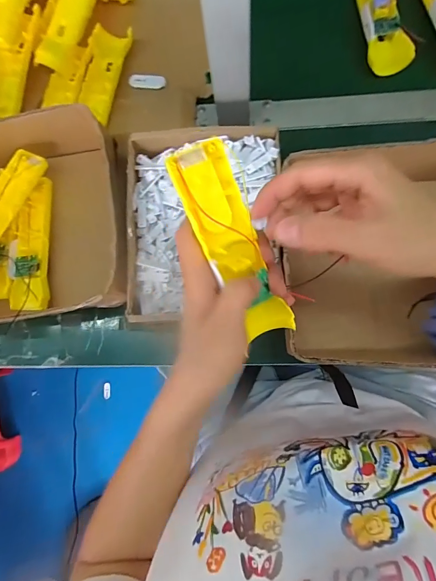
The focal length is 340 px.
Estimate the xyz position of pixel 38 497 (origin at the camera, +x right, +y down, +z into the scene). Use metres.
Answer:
(-0.658, 0.761, 1.261)

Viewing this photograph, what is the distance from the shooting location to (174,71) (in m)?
0.463

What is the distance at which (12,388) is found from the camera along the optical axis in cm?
118.5

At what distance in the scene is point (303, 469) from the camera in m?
0.248

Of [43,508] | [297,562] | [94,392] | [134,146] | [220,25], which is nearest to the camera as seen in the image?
[297,562]

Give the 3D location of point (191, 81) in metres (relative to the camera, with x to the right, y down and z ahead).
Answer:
(-0.035, -0.278, 0.457)

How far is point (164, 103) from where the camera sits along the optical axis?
46.1 cm

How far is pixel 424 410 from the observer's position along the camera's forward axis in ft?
1.694

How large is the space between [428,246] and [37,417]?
4.582ft

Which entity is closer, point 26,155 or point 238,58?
point 238,58

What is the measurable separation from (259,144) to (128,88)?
0.214 m

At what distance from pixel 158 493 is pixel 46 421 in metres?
1.193

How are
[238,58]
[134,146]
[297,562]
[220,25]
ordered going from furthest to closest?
[134,146]
[238,58]
[220,25]
[297,562]

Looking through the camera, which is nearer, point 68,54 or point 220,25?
point 220,25

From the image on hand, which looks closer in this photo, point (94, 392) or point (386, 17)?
point (386, 17)

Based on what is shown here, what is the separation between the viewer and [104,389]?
115.2 centimetres

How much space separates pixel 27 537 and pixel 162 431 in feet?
4.495

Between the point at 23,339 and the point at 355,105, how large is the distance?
523 millimetres

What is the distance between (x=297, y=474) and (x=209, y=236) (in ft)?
0.598

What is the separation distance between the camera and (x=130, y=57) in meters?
0.468

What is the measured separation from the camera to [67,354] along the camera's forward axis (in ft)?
1.445

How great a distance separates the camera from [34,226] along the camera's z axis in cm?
41.9

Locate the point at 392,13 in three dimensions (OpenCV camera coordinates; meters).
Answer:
(0.216, -0.342, 0.425)
